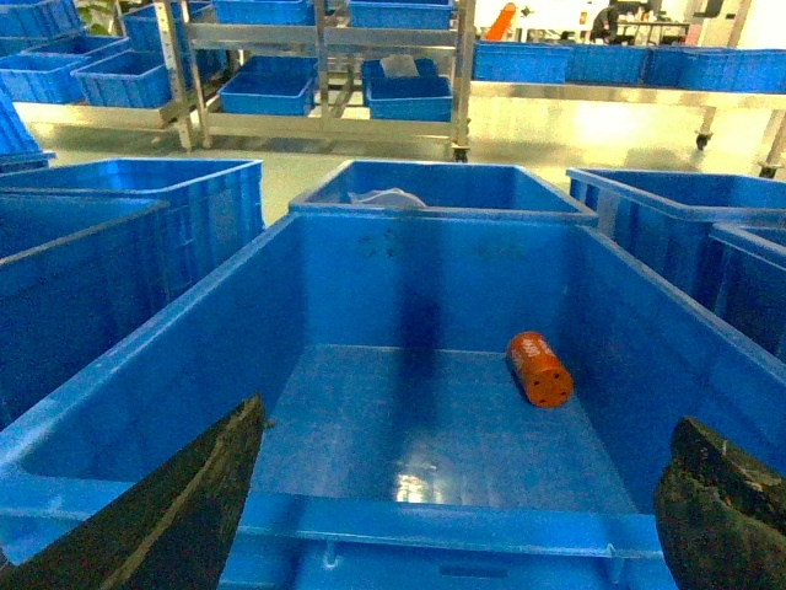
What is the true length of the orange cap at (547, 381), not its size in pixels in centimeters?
8.1 centimetres

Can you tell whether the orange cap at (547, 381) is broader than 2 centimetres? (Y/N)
Y

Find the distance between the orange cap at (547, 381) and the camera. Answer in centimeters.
46.1 centimetres

